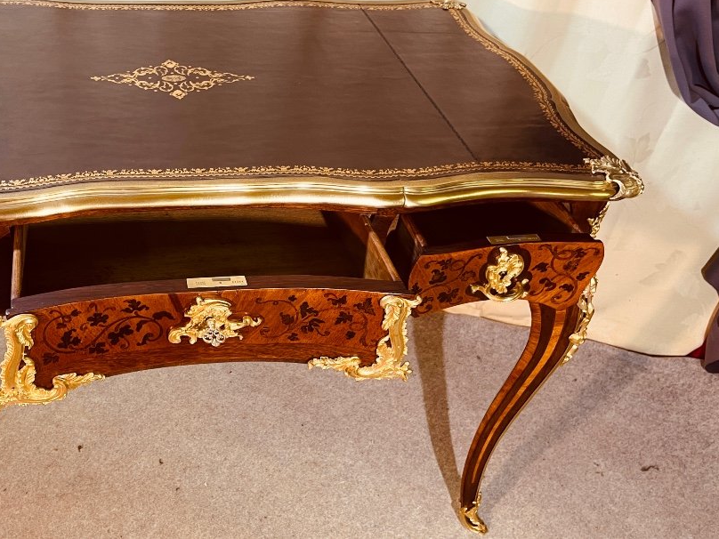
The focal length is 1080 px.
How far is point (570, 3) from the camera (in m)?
1.91
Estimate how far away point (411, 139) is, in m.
1.48
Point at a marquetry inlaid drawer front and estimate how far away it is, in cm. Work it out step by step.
Position in the image: (200, 336)
Edge pixels: (8, 349), (406, 317)
Size in the image = sqrt((406 - 8)^2 + (349 - 317)^2) = 399 px
True size: about 51.0 cm
Distance from the camera = focal length * true size / size in the image = 1080 * 51.0 / 399 = 138.0 cm
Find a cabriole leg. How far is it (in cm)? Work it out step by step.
Position in the image: (516, 398)
Edge pixels: (461, 522), (563, 309)
Size in the image = sqrt((563 - 461)^2 + (522 - 309)^2) = 236 px
True size: about 36.5 cm
Distance from the camera = focal length * true size / size in the image = 1080 * 36.5 / 236 = 167.0 cm
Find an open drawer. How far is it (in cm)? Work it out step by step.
Position in the image: (197, 296)
Edge pixels: (12, 306), (402, 284)
Size in the image = sqrt((402 - 12)^2 + (306 - 284)^2) = 391 px
True size: about 51.3 cm
Distance from the camera = focal length * true size / size in the image = 1080 * 51.3 / 391 = 141.7 cm
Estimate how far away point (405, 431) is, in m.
2.00
